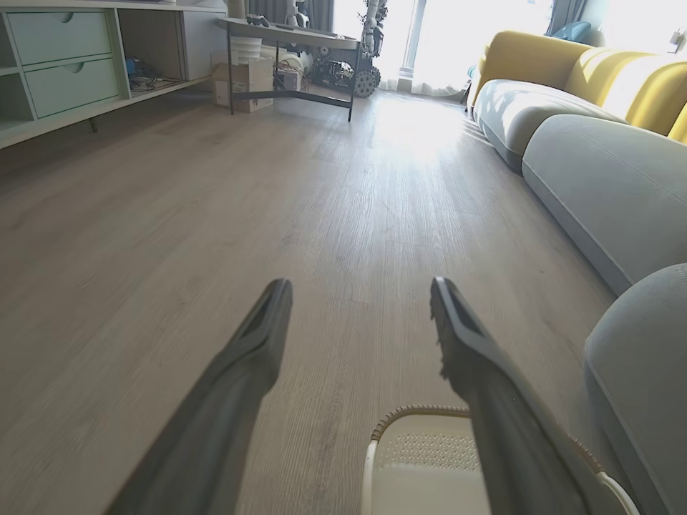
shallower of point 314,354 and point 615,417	point 615,417
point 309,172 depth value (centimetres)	150.7
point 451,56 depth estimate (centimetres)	351.5
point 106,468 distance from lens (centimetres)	51.2
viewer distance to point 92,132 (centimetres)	161.7
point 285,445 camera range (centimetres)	55.2
